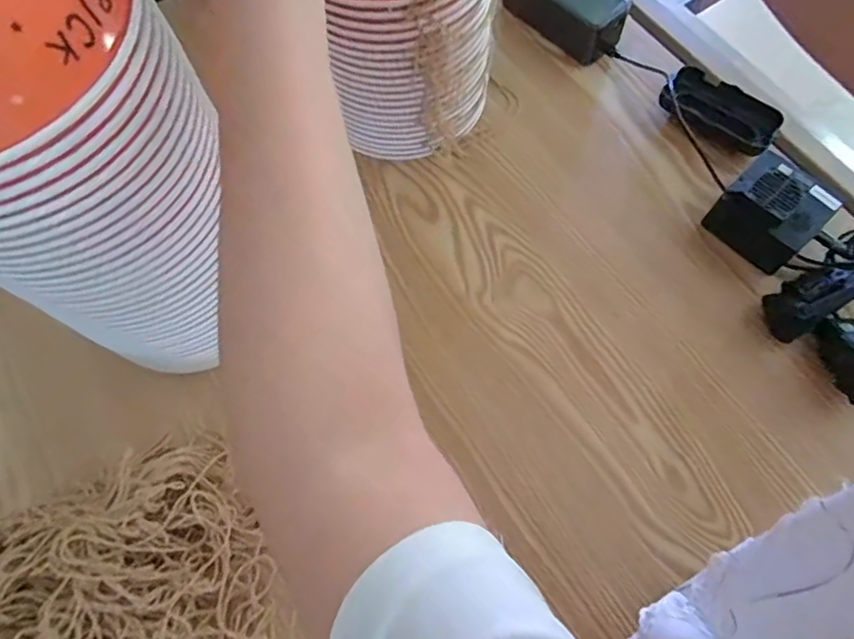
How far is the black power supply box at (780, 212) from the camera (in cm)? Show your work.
Opposite edges: (804, 172), (738, 254)
Actual size ≈ 9.1 cm
Size in pixels = √((804 - 738)² + (254 - 172)²) = 105 px
Focal length ≈ 550 px
Distance from the camera = focal length × actual size / size in pixels = 550 × 9.1 / 105 = 47.7 cm
